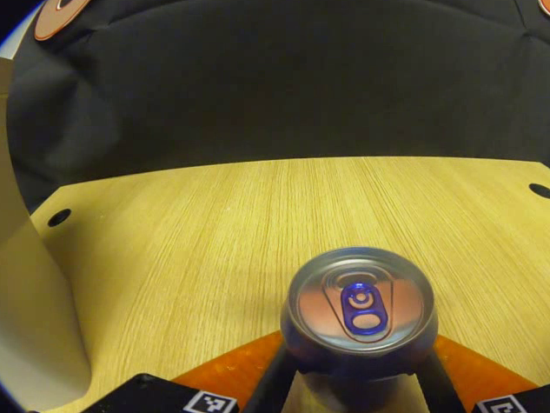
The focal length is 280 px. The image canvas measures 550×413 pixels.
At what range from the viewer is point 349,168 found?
1.459 feet

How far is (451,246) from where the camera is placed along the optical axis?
0.860 ft

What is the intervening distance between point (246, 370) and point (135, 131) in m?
0.464

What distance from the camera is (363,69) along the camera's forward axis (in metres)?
0.343

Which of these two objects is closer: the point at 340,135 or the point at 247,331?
the point at 247,331

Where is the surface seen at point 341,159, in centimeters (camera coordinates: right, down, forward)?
(11.4, -9.5, 47.2)

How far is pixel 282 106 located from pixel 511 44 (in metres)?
0.404

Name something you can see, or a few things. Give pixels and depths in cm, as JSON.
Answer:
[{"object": "can", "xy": [360, 312], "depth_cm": 9.3}, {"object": "table", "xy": [190, 251], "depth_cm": 31.8}]

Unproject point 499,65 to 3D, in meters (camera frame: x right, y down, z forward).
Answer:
(0.340, -0.281, 0.291)

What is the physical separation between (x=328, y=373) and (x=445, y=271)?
21.0 cm

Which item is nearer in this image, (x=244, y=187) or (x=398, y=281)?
(x=398, y=281)

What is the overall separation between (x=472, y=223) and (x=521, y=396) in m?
0.307

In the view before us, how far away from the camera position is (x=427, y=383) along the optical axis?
82 mm

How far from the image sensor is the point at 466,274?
0.223 metres

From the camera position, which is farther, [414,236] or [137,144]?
[137,144]

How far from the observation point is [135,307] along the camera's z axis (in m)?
0.251

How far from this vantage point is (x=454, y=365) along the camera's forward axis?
0.083 metres

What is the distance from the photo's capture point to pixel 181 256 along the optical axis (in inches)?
12.26
